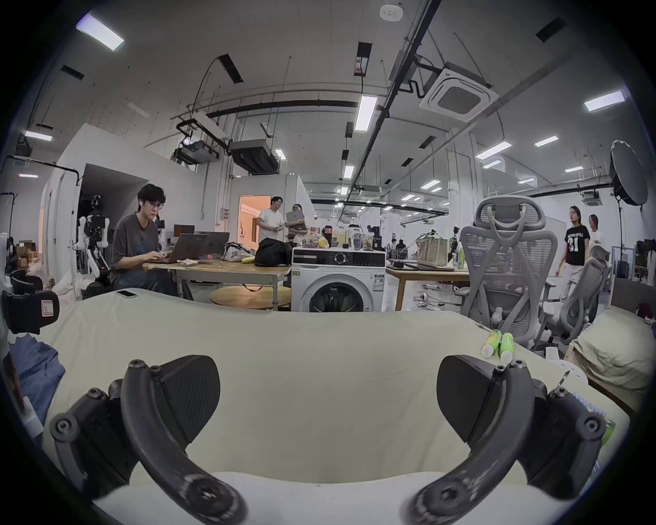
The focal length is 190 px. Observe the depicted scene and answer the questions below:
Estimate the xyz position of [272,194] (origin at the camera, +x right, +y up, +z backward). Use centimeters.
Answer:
(-177.7, 217.9, -585.9)

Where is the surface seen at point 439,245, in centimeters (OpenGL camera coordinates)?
(73.8, 11.1, -115.3)

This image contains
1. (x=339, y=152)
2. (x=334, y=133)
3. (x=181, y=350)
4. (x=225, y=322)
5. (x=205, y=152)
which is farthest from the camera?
(x=339, y=152)

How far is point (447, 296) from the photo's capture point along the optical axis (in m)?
3.304

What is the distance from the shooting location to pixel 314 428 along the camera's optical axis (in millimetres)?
249

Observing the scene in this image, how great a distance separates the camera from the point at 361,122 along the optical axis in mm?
3269

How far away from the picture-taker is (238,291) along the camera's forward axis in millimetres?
1578

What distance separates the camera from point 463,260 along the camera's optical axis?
1.264m

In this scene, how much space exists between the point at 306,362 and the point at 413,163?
919.4 centimetres

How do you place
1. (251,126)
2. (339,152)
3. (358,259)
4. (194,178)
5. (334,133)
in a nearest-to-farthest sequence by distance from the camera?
(358,259) → (194,178) → (251,126) → (334,133) → (339,152)

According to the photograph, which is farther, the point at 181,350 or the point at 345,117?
the point at 345,117

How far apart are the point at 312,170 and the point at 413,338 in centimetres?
823.6

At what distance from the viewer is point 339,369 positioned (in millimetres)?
438

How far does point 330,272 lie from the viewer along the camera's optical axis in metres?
1.164

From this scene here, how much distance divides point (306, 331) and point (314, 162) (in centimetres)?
815.5

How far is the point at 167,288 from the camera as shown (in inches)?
42.27

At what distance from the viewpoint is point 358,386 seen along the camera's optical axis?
1.217 ft

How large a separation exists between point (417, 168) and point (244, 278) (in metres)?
8.152

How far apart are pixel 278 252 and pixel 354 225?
1.912 ft

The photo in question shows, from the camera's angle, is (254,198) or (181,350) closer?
(181,350)

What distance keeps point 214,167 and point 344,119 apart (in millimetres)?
4564

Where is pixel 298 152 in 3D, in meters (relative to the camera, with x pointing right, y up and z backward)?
(-1.257, 4.641, -7.274)

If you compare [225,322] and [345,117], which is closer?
[225,322]
